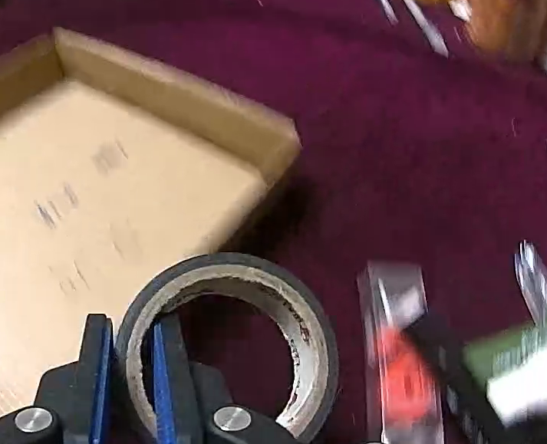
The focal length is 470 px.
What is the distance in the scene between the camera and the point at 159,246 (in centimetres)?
22.3

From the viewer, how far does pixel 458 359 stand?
0.577ft

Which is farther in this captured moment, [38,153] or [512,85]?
[512,85]

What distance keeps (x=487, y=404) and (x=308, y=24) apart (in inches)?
13.22

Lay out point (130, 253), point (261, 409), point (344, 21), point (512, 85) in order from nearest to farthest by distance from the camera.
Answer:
point (261, 409) → point (130, 253) → point (512, 85) → point (344, 21)

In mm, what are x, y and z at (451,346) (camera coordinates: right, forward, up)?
(76, 181, -49)

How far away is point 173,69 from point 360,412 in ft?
0.862

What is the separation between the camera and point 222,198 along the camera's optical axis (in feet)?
0.806

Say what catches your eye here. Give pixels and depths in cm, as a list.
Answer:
- maroon cloth (383,131): 30.2 cm
- red packet (403,361): 18.9 cm
- tray (175,86): 25.9 cm
- black tape roll (232,342): 19.8 cm

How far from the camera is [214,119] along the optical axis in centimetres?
25.6

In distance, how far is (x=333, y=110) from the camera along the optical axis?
31.2 cm

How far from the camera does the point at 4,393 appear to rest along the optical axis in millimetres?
165

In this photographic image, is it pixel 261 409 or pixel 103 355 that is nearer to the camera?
pixel 103 355

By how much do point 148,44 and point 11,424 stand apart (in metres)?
0.342

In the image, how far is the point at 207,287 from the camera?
0.418 feet

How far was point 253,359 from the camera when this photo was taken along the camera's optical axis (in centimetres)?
19.4

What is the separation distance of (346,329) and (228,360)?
0.055 meters

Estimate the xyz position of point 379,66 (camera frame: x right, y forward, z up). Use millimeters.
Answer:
(89, 355, 119)
